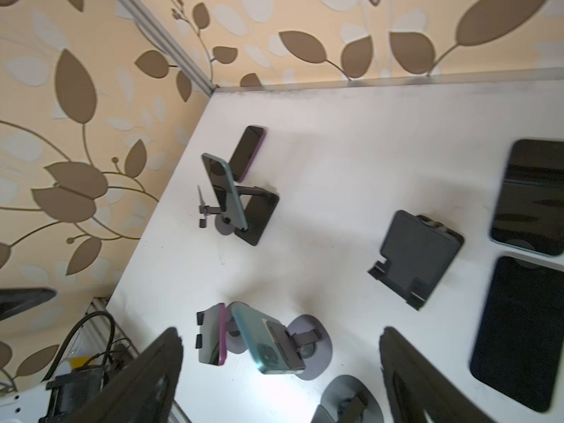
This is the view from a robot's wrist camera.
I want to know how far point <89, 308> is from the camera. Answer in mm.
707
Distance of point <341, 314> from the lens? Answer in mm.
384
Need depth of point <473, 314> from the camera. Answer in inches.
12.2
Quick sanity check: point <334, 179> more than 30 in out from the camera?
No.
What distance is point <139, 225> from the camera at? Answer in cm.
76.9
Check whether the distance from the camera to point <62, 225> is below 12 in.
No.
